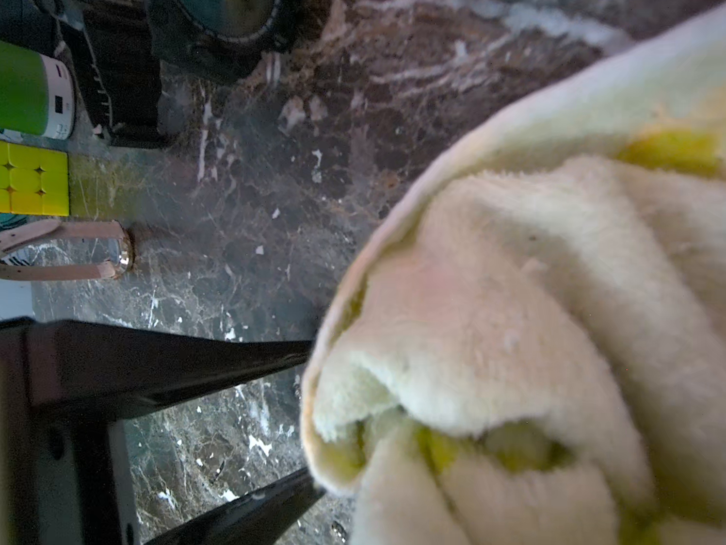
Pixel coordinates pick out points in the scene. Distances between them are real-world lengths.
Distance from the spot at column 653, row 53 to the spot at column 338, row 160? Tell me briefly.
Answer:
Roughly 0.093 meters.
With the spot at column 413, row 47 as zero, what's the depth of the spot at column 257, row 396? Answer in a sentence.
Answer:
Depth difference is 0.067 meters.
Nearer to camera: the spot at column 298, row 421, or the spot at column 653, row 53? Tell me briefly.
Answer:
Going with the spot at column 653, row 53.
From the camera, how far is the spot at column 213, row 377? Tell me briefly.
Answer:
0.108 meters.
